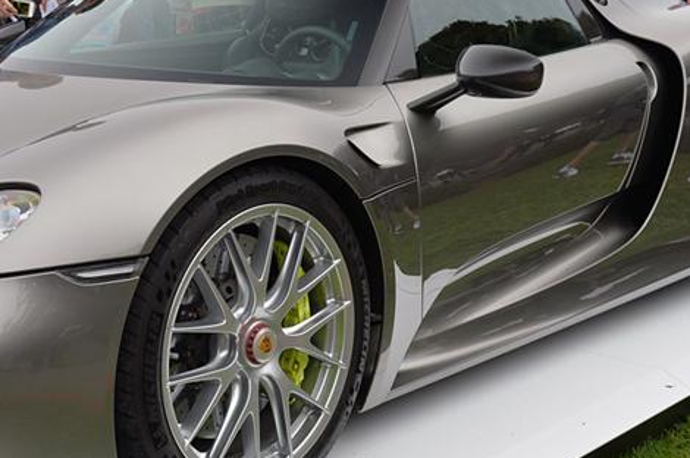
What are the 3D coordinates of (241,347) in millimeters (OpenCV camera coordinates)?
(-218, 247, 2541)

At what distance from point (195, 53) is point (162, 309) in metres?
1.02

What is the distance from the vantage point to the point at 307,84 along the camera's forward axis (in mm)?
2966

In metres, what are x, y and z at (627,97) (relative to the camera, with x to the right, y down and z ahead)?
(0.84, -0.40, 3.73)

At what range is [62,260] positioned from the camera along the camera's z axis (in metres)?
2.18

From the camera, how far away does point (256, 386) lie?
8.45 ft

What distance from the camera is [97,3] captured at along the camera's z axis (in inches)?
137

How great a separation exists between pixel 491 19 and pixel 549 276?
744 millimetres

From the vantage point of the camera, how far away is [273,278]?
8.68ft

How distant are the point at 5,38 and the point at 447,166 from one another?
5.07 ft

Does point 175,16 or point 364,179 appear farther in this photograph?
point 175,16

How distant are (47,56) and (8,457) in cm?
146

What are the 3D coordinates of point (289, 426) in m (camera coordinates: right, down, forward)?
(-0.12, 0.43, 2.70)

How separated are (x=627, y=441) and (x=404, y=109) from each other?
0.99 m

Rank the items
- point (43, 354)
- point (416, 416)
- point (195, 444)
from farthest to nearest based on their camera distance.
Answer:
point (416, 416)
point (195, 444)
point (43, 354)

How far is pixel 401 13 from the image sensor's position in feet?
10.4

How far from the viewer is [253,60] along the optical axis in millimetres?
3057

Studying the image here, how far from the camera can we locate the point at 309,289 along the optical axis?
8.78 ft

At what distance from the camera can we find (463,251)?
307 centimetres

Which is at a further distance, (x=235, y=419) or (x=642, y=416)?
(x=642, y=416)

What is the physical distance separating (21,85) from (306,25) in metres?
0.76

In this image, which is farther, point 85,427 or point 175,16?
point 175,16

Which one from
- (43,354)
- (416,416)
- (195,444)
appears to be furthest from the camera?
(416,416)
